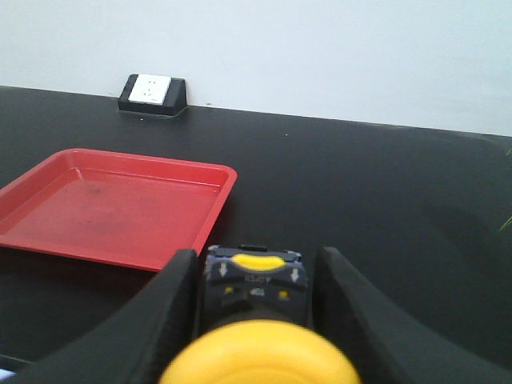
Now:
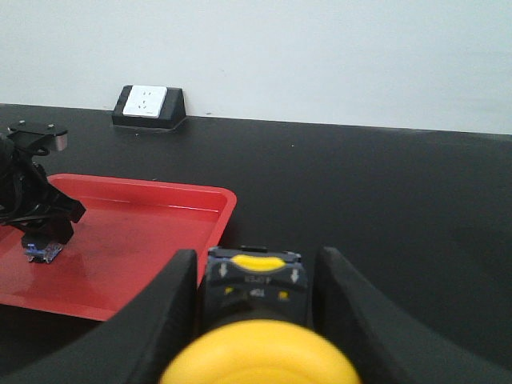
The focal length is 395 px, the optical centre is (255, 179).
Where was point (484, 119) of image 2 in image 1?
[459, 119]
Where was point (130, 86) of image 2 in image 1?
[136, 75]
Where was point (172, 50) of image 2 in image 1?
[177, 43]
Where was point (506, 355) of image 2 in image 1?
[461, 303]
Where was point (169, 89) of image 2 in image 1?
[173, 79]
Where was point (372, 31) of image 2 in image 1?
[362, 34]
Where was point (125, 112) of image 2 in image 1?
[131, 98]
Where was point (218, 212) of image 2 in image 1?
[219, 187]
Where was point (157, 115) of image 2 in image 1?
[161, 102]
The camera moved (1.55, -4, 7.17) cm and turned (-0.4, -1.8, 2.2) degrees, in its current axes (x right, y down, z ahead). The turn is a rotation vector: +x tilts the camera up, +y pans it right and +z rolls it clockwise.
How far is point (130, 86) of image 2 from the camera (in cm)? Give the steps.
In image 1: (136, 75)
Lens distortion: small
Without the rotation = (136, 75) rotated by (0.4, 1.8, -2.2) degrees = (145, 77)
Disparity in x = 145 - 130 = 15 px
Pixels from centre = 145 - 255 = -110 px
Depth = (focal length · move right - pixels from centre · move ahead) / disparity = (395 · 1.55 - (-110) · 7.17) / 15 = (612.25 - (-788.7)) / 15 = 1400.95 / 15 = 93.4 cm
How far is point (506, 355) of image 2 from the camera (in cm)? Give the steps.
In image 1: (461, 303)
Lens distortion: small
Without the rotation = (461, 303) rotated by (0.4, 1.8, -2.2) degrees = (481, 294)
Disparity in y = 294 - 355 = -61 px
Pixels from centre = 294 - 179 = 115 px
Depth = (focal length · move down - pixels from centre · move ahead) / disparity = (395 · (-4) - 115 · 7.17) / (-61) = (-1580 - 824.55) / (-61) = -2404.55 / (-61) = 39.4 cm
